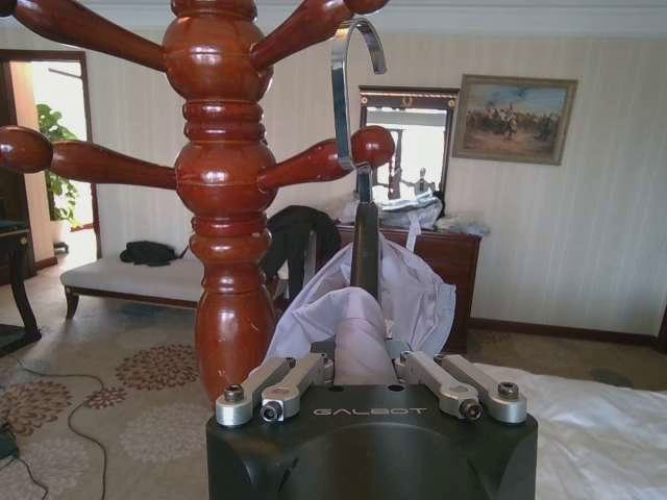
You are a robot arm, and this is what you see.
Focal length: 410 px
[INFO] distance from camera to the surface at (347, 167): 28.2 cm
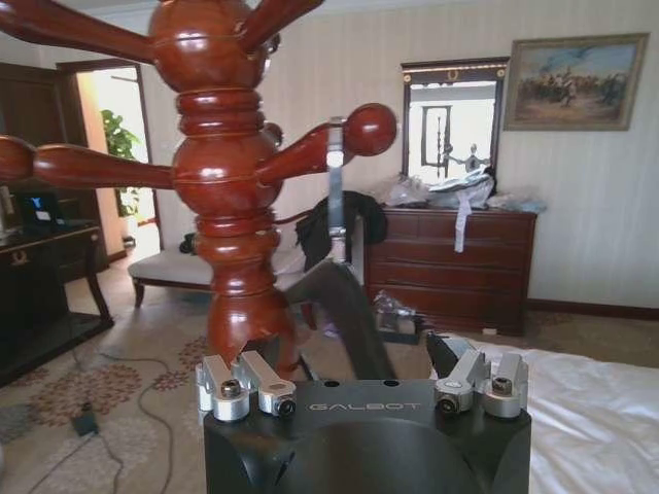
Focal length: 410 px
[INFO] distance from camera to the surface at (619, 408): 116.2 cm
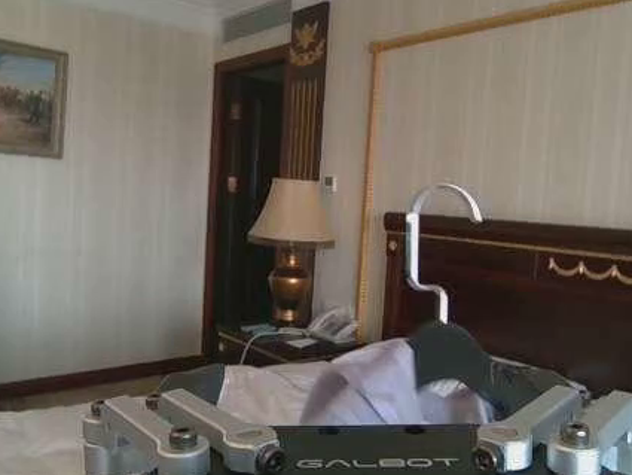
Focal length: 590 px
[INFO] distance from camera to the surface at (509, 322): 222.6 cm
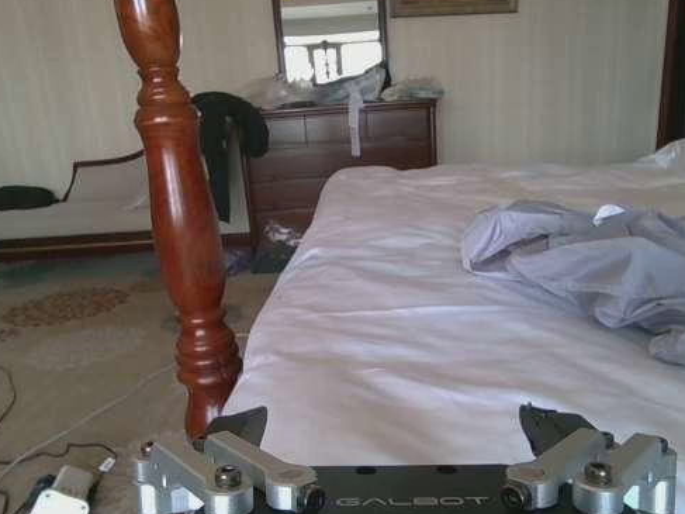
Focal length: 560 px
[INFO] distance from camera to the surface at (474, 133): 378.4 cm
